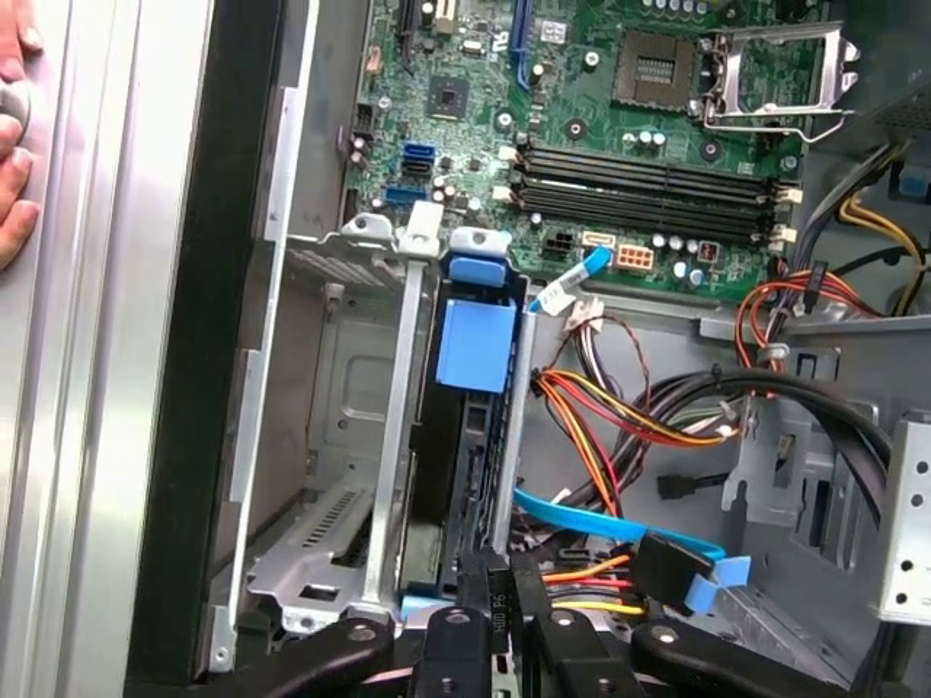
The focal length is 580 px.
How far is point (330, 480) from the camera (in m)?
0.330
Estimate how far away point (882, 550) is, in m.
0.175
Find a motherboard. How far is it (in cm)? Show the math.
Pixel: (544, 117)
Endpoints: (356, 108), (802, 154)
Span in the image = √((802 − 356)² + (154 − 108)²) = 448 px
Physical span ≈ 24.5 cm
Distance = focal length × physical span ÷ span in the image = 580 × 24.5 ÷ 448 = 31.7 cm
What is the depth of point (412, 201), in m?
0.311
